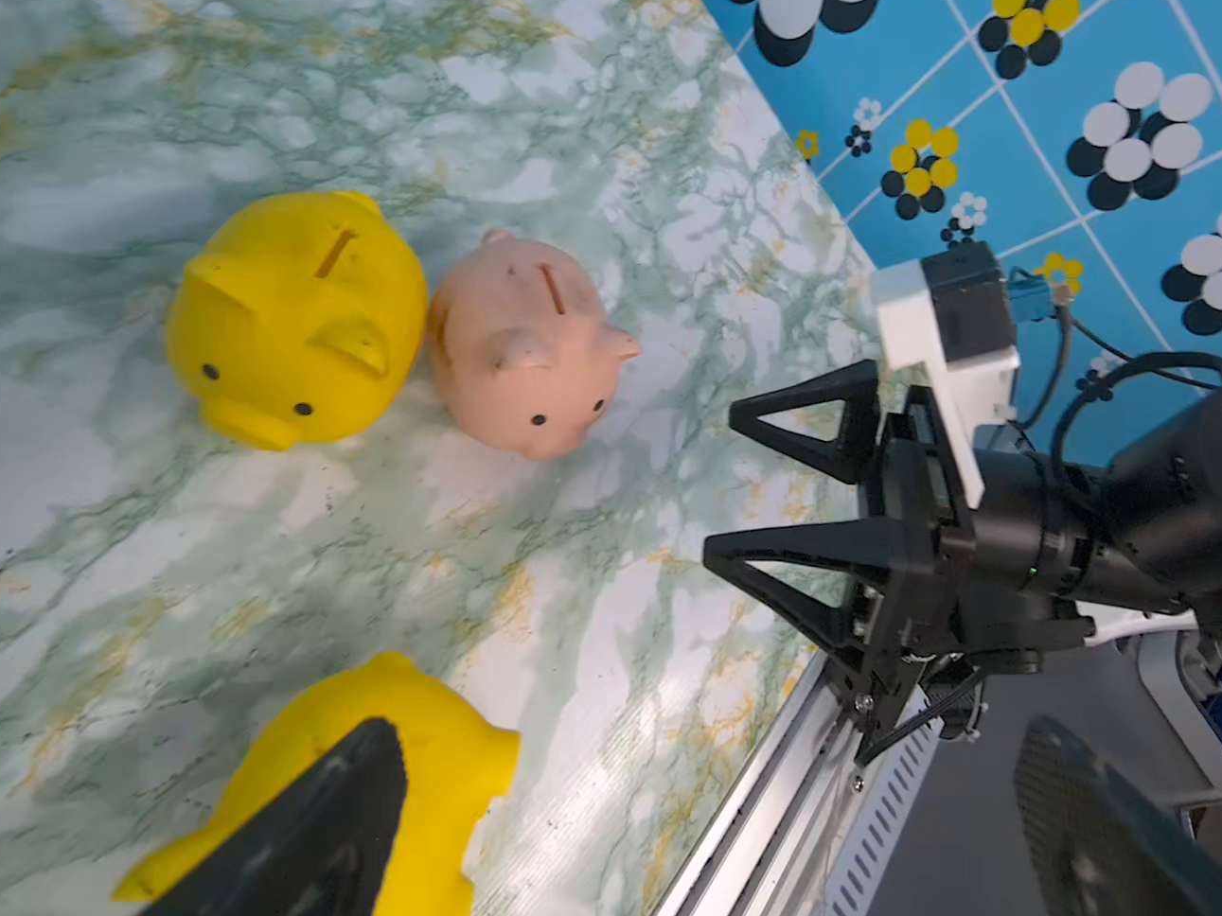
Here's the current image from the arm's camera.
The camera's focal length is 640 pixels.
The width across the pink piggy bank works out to 10.7 centimetres.
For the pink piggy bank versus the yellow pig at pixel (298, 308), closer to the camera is the yellow pig.
